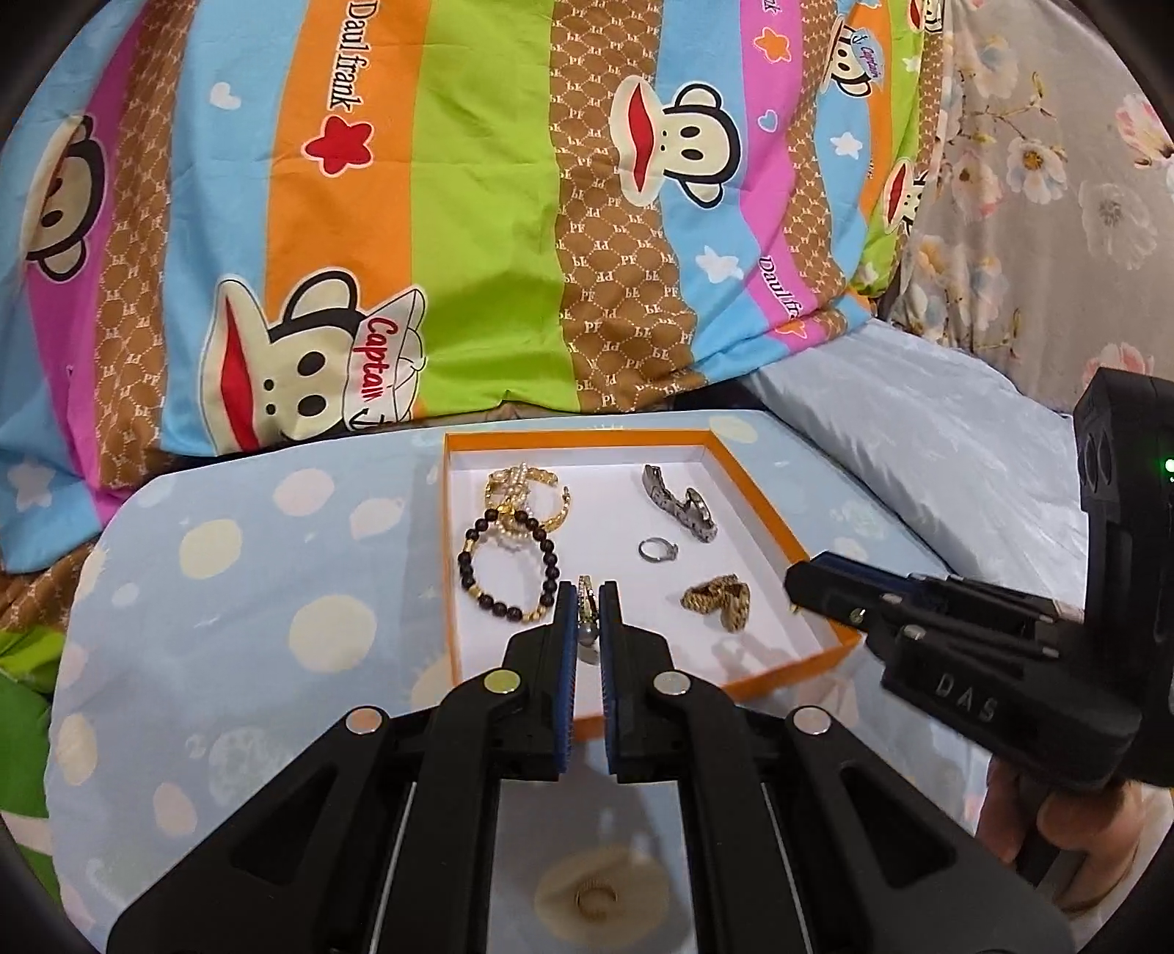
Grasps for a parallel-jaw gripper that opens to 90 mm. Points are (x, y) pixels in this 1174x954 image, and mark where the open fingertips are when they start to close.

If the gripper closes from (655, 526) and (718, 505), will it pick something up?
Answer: Yes

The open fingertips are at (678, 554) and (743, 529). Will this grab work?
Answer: No

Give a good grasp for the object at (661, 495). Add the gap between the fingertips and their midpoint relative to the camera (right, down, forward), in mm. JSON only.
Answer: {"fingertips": [[624, 493], [723, 514]], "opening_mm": 73, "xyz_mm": [62, 19, 312]}

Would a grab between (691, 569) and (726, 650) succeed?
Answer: Yes

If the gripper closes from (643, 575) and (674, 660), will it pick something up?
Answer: No

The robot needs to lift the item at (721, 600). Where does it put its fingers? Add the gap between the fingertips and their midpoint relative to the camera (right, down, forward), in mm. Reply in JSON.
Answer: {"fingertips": [[665, 607], [756, 600]], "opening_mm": 59, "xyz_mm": [73, 73, 245]}

